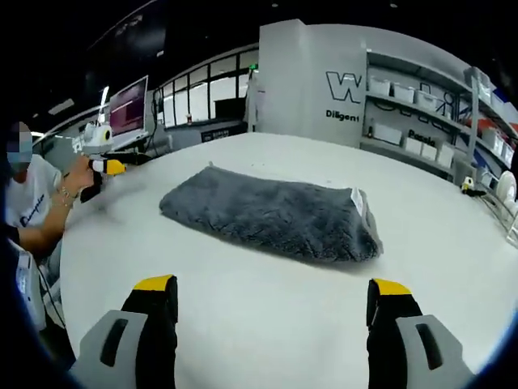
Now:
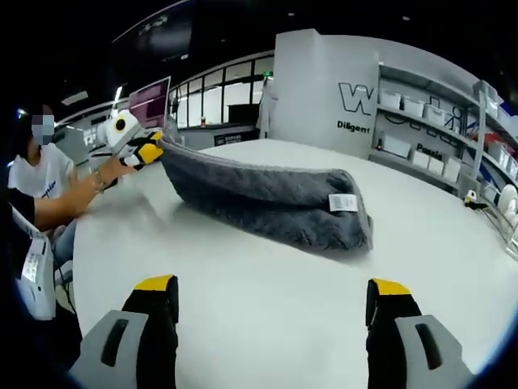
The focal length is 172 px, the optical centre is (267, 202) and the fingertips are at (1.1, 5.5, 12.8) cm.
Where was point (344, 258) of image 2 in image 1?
[353, 268]
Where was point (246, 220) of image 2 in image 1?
[239, 226]
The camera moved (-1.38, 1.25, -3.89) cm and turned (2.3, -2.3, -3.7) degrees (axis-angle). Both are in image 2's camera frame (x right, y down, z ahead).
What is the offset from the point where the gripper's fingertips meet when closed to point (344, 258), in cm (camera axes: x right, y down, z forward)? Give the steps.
In image 1: (353, 268)
Lens distortion: noticeable, but triangulation still works here
With the camera's turn undone = (353, 268) rotated by (-2.3, 2.3, 3.7) degrees = (359, 283)
Disparity in y = 283 - 258 = 25 px
Pixels from centre = 283 - 202 = 81 px
Depth = (focal length · move down - pixels from centre · move ahead) / disparity = (172 · 1.25 - 81 · (-3.89)) / 25 = (215 - (-315.09)) / 25 = 530.09 / 25 = 21.2 cm
Right of the camera ≈ 10.6 cm
Down from the camera ≈ 7.8 cm
From the fingertips = (right, down, depth) - fingertips = (10.6, 7.8, 21.2) - (1.1, 5.5, 12.8) = (9.5, 2.3, 8.4) cm
Between the fingers? no
